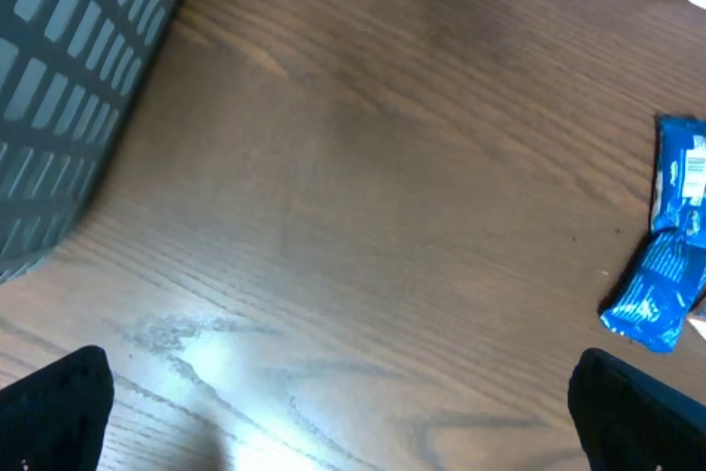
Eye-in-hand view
If the hand keeps moving straight where it points, how far until the fingertips are level with the blue packet at pixel [682, 254]? Around 10in.
To grab the blue packet at pixel [682, 254], do I steer left or right? Right.
